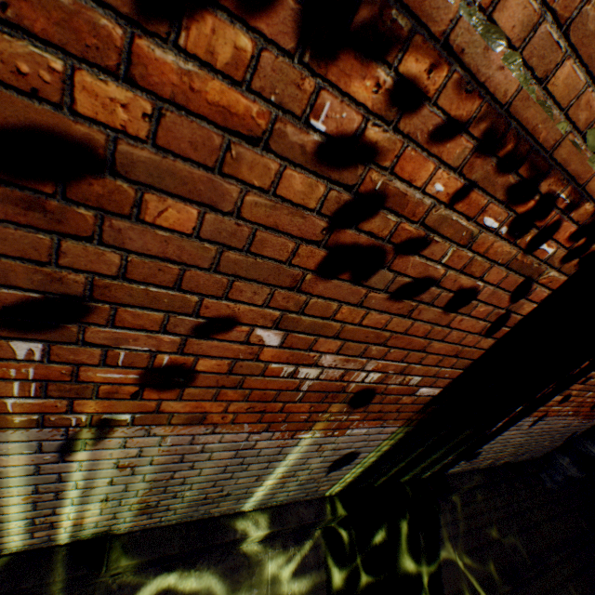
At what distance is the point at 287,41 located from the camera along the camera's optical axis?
64cm

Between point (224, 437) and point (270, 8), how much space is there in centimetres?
174

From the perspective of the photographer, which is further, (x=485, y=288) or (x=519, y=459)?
(x=519, y=459)

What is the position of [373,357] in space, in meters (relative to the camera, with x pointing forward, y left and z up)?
(1.56, -0.40, -0.31)

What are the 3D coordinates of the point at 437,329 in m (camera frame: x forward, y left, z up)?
(1.57, -0.74, -0.17)

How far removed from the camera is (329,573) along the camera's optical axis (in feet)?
8.96

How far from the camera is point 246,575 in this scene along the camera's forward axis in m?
2.38

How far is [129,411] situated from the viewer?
4.16 feet

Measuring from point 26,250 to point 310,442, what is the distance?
186 centimetres

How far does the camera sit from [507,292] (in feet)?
5.05

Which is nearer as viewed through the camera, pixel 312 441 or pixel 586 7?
pixel 586 7

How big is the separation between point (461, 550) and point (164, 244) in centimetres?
492

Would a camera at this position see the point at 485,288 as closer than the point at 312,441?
Yes

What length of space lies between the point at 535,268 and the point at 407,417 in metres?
1.36

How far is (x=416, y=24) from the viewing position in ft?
2.26

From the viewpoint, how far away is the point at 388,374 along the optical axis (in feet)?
5.66

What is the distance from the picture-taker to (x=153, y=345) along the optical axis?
107 centimetres

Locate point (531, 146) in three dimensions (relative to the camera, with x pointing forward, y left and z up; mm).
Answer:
(1001, -787, 508)

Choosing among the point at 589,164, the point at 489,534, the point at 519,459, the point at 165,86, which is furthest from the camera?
the point at 519,459

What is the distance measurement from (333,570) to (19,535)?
249 centimetres

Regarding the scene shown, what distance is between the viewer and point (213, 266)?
939 mm

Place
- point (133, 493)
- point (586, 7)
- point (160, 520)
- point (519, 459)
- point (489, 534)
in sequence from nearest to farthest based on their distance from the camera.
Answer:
point (586, 7) → point (133, 493) → point (160, 520) → point (489, 534) → point (519, 459)

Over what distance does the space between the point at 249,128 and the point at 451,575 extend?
486 centimetres
